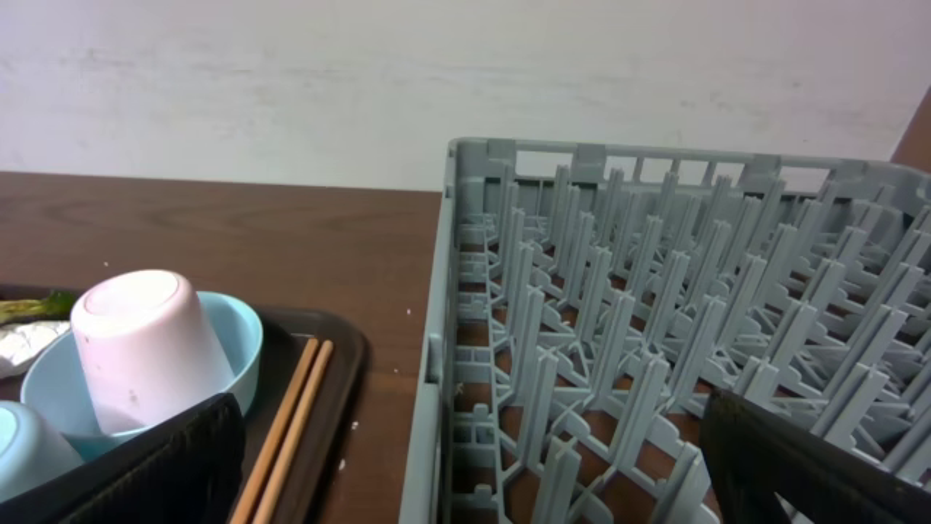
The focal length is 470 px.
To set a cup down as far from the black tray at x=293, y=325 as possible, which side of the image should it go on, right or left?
right
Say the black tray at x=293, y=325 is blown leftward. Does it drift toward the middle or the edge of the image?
the edge
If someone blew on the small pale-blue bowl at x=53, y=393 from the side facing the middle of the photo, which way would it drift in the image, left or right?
left
